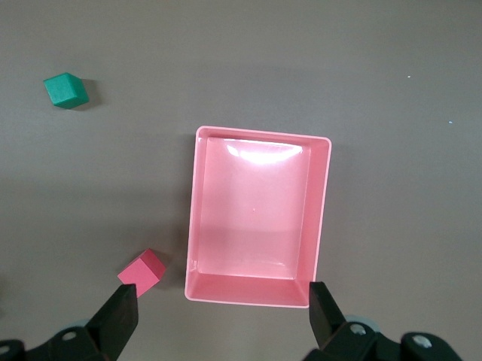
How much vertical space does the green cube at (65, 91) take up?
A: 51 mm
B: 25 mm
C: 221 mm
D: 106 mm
A: 51 mm
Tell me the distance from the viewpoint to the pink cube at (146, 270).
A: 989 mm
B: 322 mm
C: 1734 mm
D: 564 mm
D: 564 mm
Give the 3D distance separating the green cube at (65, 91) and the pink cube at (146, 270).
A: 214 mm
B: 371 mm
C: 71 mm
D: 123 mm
B: 371 mm
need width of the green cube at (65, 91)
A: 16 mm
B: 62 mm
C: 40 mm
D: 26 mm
B: 62 mm
